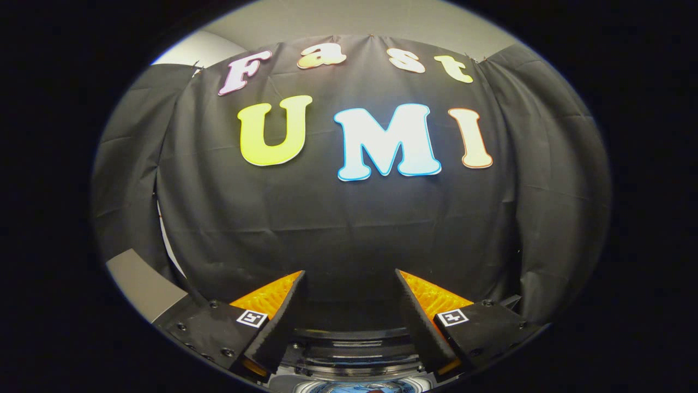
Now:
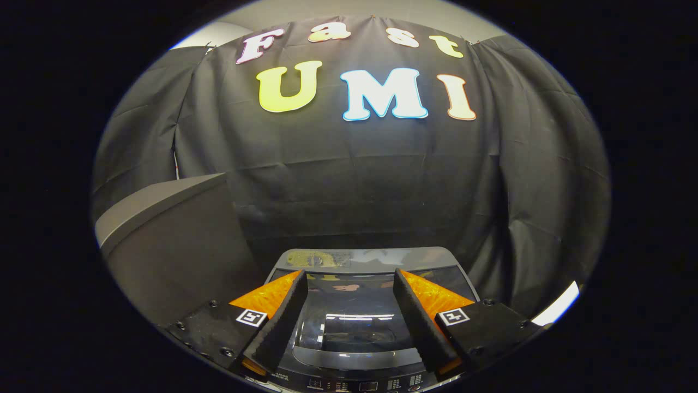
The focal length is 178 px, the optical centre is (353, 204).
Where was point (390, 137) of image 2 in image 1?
[395, 201]
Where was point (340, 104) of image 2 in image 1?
[334, 157]
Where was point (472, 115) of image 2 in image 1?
[488, 161]
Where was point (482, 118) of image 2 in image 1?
[498, 160]
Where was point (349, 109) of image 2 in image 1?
[345, 165]
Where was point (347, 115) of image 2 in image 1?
[342, 174]
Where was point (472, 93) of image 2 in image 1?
[487, 129]
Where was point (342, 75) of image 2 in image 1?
[337, 116]
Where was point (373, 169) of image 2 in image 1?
[375, 239]
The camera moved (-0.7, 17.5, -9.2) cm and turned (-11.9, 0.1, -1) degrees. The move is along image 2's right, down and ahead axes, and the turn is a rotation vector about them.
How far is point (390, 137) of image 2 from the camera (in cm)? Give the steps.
In image 1: (395, 201)
Lens distortion: too large to triangulate
Depth by eye: about 65.8 cm
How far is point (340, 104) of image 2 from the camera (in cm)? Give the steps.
In image 1: (334, 157)
Lens distortion: too large to triangulate
Depth by eye: about 62.8 cm
